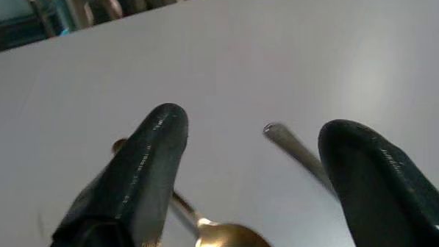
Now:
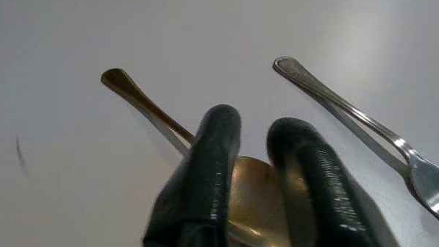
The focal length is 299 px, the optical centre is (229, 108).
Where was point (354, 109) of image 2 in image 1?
hidden
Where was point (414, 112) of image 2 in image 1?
hidden
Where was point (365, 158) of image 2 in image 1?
hidden
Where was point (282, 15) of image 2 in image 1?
[275, 82]
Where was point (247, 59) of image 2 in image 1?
[241, 127]
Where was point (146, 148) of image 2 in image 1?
hidden
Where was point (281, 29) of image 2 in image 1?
[273, 96]
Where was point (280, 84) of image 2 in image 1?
[271, 151]
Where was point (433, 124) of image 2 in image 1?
hidden
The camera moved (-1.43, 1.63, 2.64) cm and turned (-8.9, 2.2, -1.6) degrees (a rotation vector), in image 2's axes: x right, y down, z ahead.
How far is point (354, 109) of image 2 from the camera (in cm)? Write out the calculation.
Match in image 1: hidden, so can't triangulate
Depth by eye ≈ 19.9 cm
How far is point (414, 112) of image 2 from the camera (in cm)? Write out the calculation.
Match in image 1: hidden, so can't triangulate
Depth by eye ≈ 20.0 cm
